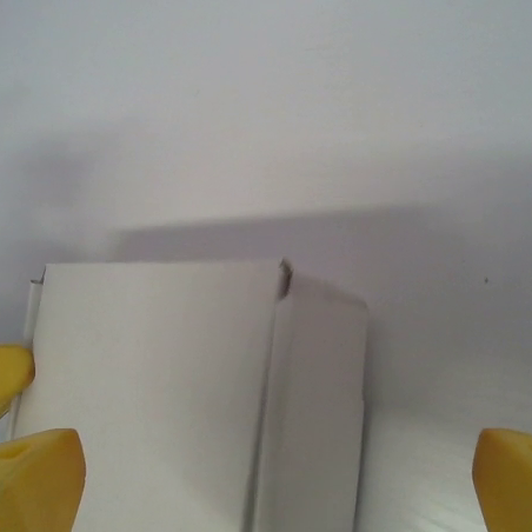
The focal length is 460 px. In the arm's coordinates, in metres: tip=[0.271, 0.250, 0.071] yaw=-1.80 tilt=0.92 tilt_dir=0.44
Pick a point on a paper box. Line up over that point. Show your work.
Paper box: at (158, 380)
Where the gripper would land: (405, 422)
Gap right in the image ≈ -0.059 m
Gap up in the image ≈ 0.013 m
Image right, in the arm's axes = (cos(yaw), sin(yaw)) = (cos(-1.80), sin(-1.80)) = (-0.227, -0.974)
Image up, in the arm's axes = (-sin(yaw), cos(yaw)) = (0.974, -0.227)
Move = gap right × image right + gap up × image up = -0.059 × (-0.227, -0.974) + 0.013 × (0.974, -0.227) = (0.026, 0.055) m
Target = tip + move = (0.271, 0.250) + (0.026, 0.055) = (0.297, 0.305) m
Distance to move = √(0.026² + 0.055²) = 0.061 m
Lined up before the move (within 0.02 m)? 0.061 ≥ 0.02, so no
